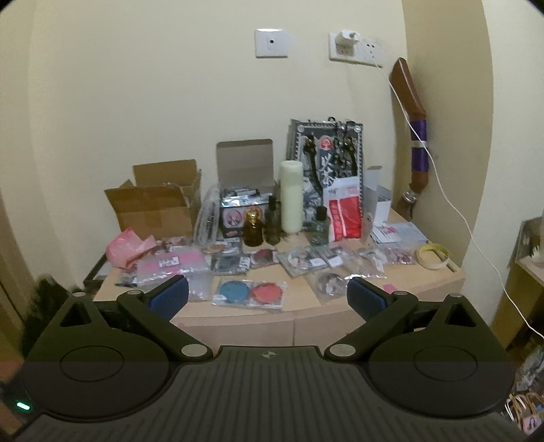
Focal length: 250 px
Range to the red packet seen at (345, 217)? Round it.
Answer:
about 59 cm
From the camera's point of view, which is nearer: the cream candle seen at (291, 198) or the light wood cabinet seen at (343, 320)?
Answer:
the light wood cabinet
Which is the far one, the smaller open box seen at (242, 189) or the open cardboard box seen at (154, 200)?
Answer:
the smaller open box
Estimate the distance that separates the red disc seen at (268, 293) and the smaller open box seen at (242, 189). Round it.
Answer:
about 34 cm
